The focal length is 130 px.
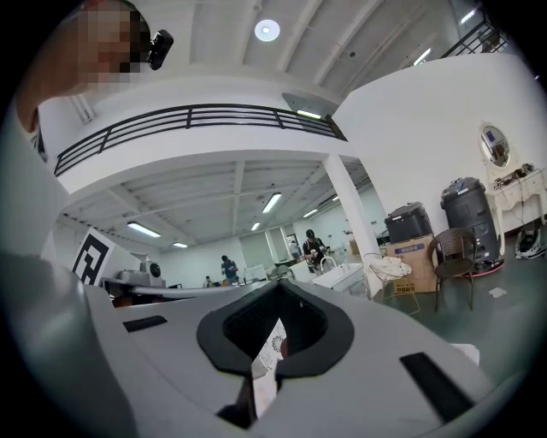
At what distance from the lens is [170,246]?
13.551 feet

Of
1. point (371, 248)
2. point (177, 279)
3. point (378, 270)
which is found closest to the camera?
point (378, 270)

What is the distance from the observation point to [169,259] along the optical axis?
4.004 m

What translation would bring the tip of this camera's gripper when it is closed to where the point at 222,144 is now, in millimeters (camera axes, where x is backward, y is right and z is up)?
(-1137, -596, 861)

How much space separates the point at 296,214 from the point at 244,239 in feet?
7.220

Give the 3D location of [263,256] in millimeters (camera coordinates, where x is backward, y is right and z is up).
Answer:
(-4866, -541, -1486)

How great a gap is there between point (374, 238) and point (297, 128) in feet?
7.246

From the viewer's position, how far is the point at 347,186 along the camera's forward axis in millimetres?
1742

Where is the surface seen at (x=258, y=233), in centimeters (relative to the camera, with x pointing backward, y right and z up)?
(-510.1, -76.4, -61.2)

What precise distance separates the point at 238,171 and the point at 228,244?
12.636ft

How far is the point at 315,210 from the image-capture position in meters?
4.745

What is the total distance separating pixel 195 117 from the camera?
4.602 ft

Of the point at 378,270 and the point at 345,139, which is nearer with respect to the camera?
the point at 378,270

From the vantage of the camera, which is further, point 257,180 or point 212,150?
point 257,180

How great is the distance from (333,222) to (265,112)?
4.705 metres

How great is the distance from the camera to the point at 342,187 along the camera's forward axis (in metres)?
1.814

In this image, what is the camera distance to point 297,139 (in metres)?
1.685

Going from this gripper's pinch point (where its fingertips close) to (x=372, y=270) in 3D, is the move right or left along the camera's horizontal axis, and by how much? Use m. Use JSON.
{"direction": "right", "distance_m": 0.995}

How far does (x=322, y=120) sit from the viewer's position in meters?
2.494

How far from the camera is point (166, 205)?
2.084 metres

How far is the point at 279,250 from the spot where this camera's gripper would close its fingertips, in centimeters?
482.8

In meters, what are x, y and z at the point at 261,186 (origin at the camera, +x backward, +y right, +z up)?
(-2.734, -0.358, 0.687)

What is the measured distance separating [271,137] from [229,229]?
4333mm

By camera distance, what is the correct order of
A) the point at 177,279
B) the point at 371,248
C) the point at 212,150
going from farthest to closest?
1. the point at 177,279
2. the point at 371,248
3. the point at 212,150

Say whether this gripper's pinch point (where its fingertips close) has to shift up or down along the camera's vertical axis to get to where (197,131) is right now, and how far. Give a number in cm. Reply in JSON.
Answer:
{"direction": "up", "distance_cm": 105.2}

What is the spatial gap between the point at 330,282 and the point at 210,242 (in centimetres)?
462.2

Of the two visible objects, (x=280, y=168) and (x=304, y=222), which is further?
(x=304, y=222)
